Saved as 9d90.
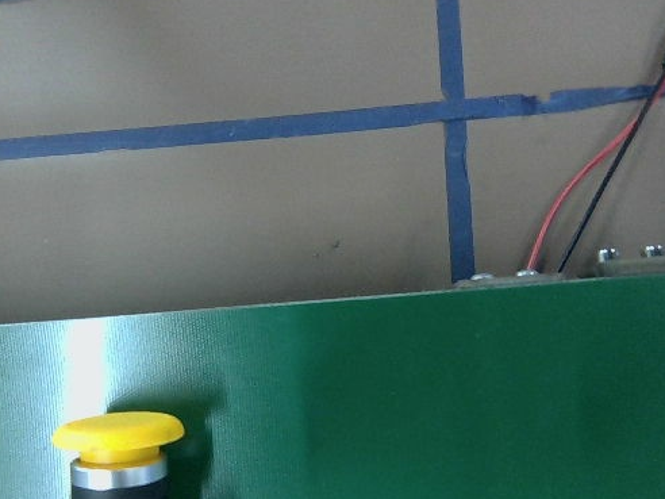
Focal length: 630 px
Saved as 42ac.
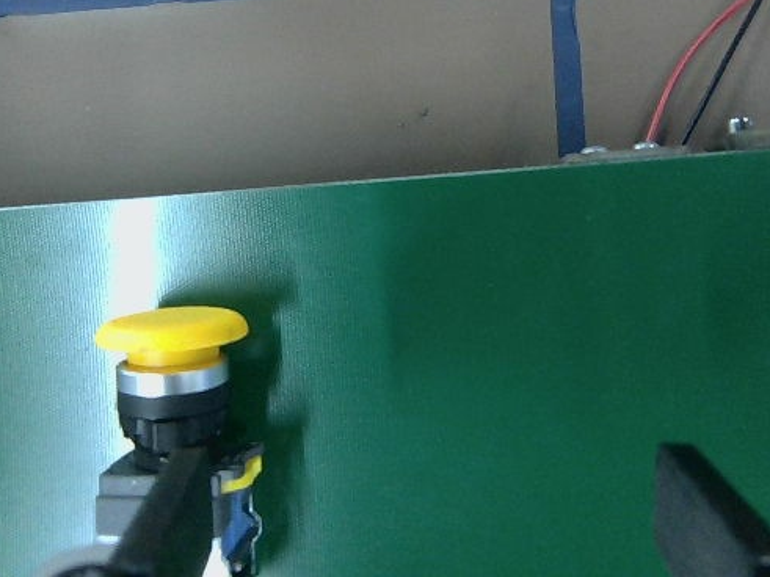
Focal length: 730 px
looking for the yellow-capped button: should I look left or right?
left

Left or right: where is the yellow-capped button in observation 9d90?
left

